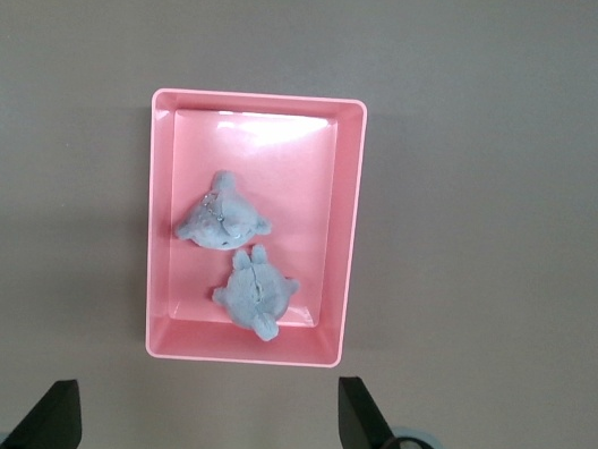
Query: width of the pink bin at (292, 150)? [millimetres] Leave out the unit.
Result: 245
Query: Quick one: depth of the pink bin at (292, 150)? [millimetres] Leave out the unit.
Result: 592
